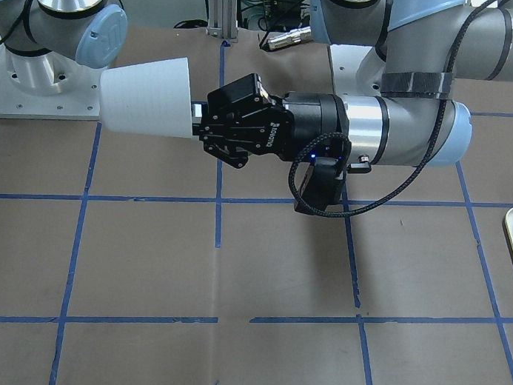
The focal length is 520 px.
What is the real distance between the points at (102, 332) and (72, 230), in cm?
20.6
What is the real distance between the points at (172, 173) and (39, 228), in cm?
26.1
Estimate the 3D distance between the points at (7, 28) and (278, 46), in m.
0.56
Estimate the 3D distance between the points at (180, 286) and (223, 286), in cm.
7.4
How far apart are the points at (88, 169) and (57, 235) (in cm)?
15.3
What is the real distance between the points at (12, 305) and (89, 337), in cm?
14.1
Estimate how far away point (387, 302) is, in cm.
88.1
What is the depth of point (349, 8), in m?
0.92
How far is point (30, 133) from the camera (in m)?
1.03
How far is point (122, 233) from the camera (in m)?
0.93
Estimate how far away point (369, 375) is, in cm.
81.6
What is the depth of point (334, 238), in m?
0.94
